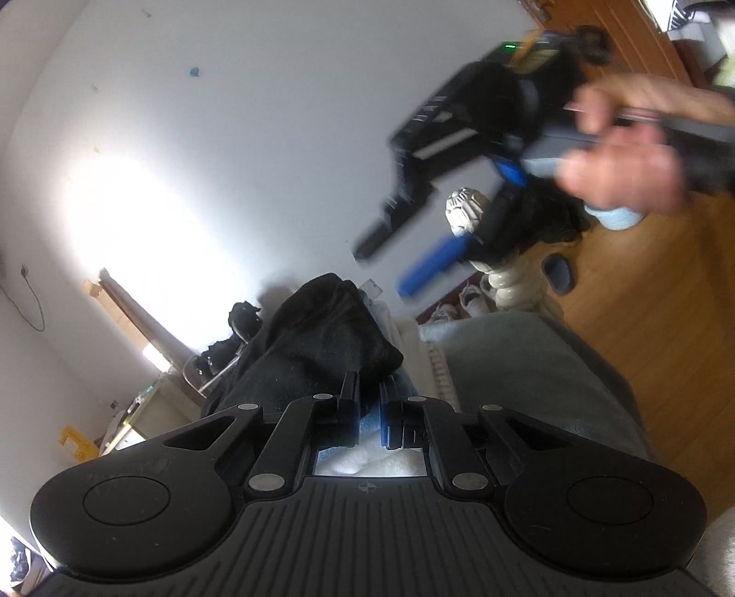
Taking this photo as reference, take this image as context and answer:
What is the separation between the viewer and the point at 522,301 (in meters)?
0.459

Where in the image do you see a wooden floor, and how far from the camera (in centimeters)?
(643,299), 80.3 centimeters

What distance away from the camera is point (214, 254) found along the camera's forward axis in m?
1.439

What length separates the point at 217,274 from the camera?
1475 millimetres

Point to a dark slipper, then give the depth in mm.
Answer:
[558,271], 1132 mm

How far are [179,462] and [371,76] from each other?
4.812ft

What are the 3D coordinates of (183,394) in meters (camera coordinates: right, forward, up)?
(-0.985, 1.592, -0.486)

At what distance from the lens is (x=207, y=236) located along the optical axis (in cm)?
140.6

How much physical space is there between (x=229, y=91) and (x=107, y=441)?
185.4 centimetres

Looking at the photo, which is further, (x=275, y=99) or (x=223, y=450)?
(x=275, y=99)

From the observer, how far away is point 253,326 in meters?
1.398

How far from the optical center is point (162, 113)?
3.819 feet

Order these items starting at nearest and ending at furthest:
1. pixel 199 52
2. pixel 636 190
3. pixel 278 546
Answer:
1. pixel 278 546
2. pixel 636 190
3. pixel 199 52

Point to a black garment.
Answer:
(322, 335)

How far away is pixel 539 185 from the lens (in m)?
0.176

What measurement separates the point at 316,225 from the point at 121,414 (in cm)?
155.6

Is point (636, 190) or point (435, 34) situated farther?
point (435, 34)

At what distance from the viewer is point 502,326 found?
0.395 meters

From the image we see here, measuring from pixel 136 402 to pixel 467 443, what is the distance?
6.402 ft

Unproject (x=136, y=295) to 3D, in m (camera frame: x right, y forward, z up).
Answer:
(-1.210, 1.502, 0.038)

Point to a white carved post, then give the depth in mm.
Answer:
(464,211), 419 mm
